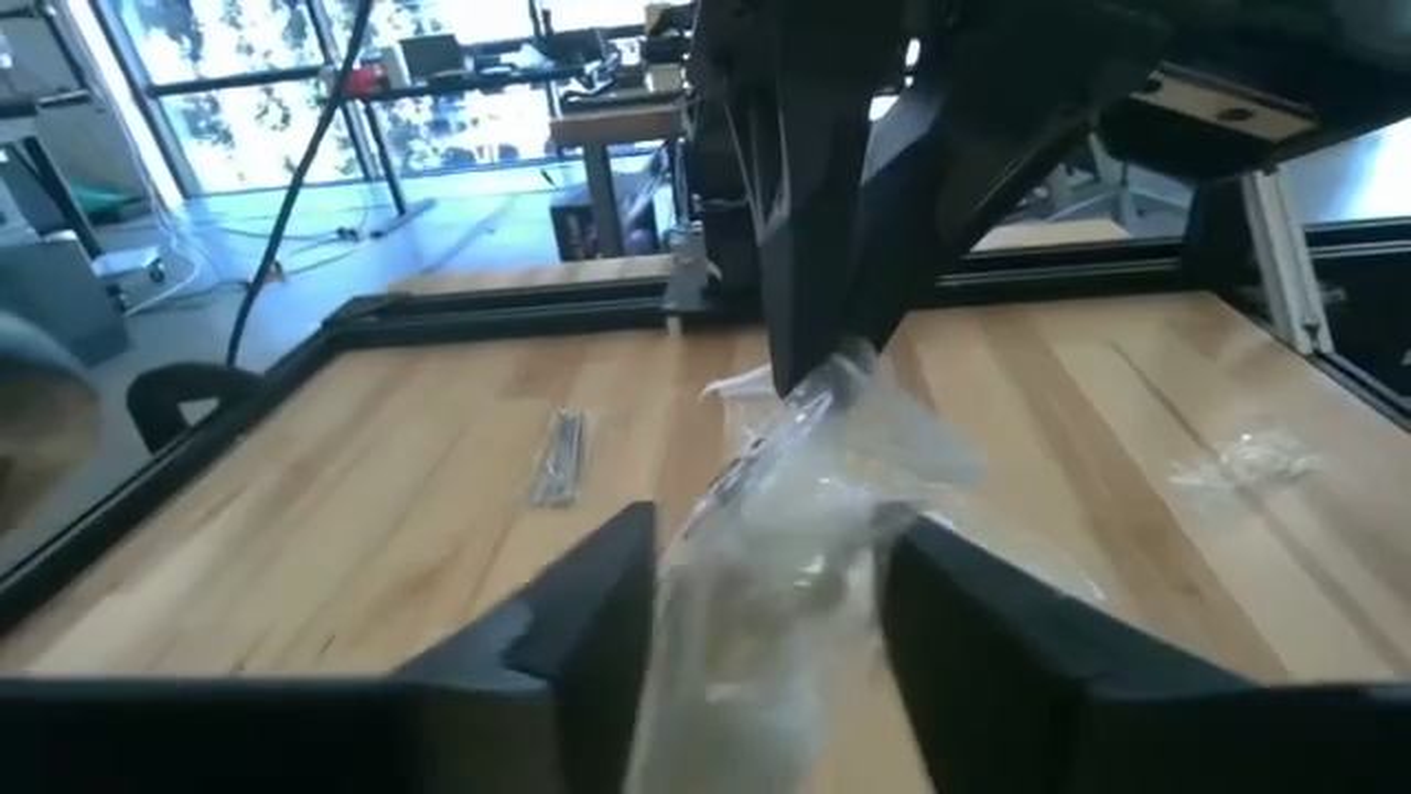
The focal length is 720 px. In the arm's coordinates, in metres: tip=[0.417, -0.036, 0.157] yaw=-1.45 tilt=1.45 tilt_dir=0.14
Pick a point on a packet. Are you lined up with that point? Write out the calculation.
Packet: at (805, 541)
Going straight down, the gripper lands at: (776, 528)
Offset right in the picture ≈ 0.004 m
Offset up in the picture ≈ -0.008 m
Picture right, in the arm's axes = (cos(yaw), sin(yaw)) = (cos(-1.45), sin(-1.45)) = (0.121, -0.993)
Picture up, in the arm's axes = (-sin(yaw), cos(yaw)) = (0.993, 0.121)
Move = offset right × picture right + offset up × picture up = 0.004 × (0.121, -0.993) + (-0.008) × (0.993, 0.121) = (-0.007, -0.005) m
Goal = tip + move = (0.417, -0.036) + (-0.007, -0.005) = (0.410, -0.041) m
Length of the move = √((-0.007)² + (-0.005)²) = 0.009 m
Lined up (within 0.02 m)? 0.009 < 0.02, so yes
